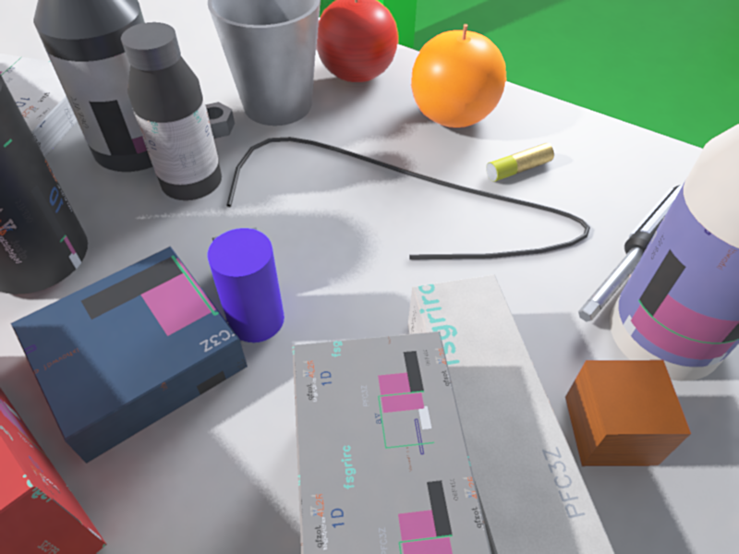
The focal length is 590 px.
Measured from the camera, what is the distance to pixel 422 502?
21.1cm

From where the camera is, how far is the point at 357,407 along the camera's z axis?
234 millimetres

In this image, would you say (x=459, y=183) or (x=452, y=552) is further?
(x=459, y=183)

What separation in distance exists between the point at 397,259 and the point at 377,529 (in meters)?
0.20

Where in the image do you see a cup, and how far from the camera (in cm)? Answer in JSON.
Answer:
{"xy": [270, 54], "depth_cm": 40.3}

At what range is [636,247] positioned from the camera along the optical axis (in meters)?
0.36

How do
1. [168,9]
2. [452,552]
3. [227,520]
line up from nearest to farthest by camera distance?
[452,552]
[227,520]
[168,9]

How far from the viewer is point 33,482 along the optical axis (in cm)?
20.9

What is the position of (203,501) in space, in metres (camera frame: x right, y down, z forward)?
(-0.078, 0.106, 0.278)

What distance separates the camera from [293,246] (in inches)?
14.95

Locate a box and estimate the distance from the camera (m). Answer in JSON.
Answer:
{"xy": [127, 352], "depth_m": 0.296}

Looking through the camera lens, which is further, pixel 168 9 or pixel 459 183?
pixel 168 9

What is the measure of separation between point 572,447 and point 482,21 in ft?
6.54

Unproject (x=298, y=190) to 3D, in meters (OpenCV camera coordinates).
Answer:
(-0.049, -0.060, 0.413)

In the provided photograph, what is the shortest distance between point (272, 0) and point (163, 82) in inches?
5.79

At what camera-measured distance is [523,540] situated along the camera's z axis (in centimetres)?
23.2

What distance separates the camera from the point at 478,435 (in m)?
0.26

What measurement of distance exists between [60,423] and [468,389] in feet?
0.62

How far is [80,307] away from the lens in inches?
12.32

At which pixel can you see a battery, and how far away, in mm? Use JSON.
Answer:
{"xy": [519, 162], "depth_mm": 415}
